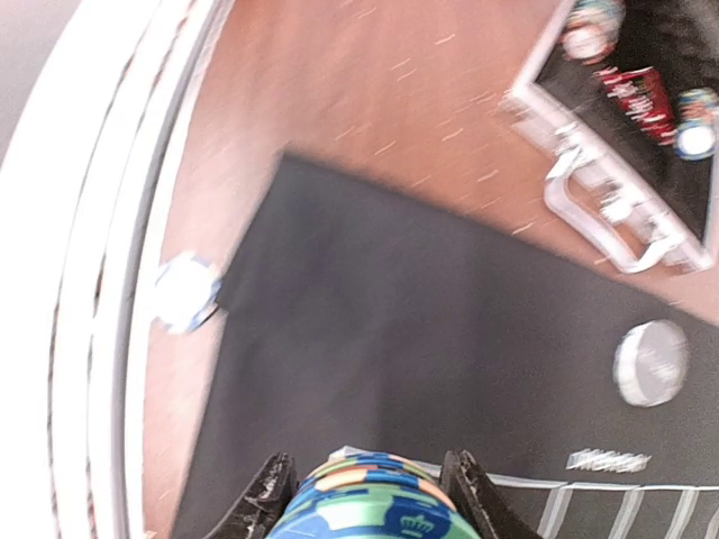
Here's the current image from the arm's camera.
distance from camera to the surface at (328, 30)?
[1] 234mm
[2] 341mm
[1]
please estimate depth for the surface at (200, 224)
[1] 77mm
[2] 197mm
[3] 123mm
[4] 48mm
[2]
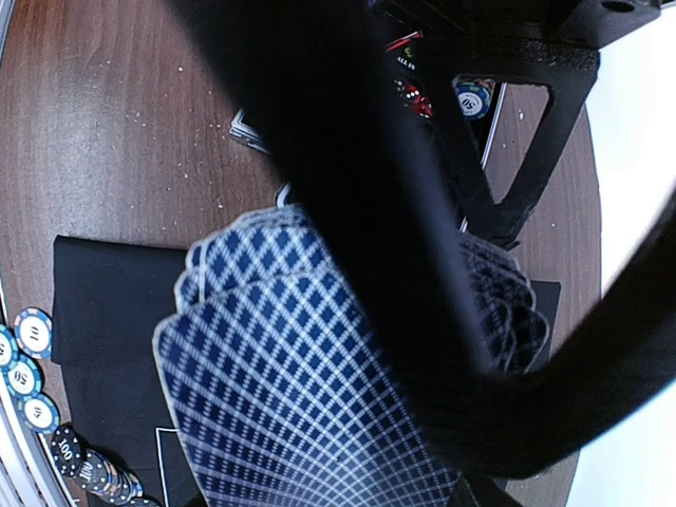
distance from camera to the surface at (619, 175)?
[1] 110mm
[2] 406mm
[3] 211mm
[4] 57mm
[2]
please estimate depth for the surface at (587, 53)
[1] 170mm
[2] 43mm
[3] 86mm
[3]
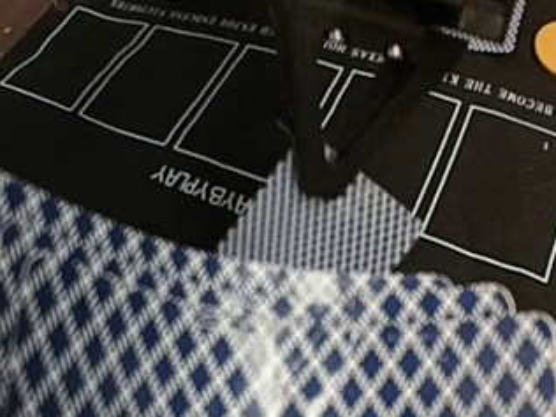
distance from camera to the surface at (319, 183)?
[1] 449mm
[2] 221mm
[2]
please estimate depth for the surface at (13, 4)
[1] 486mm
[2] 202mm
[3] 313mm
[4] 754mm
[1]
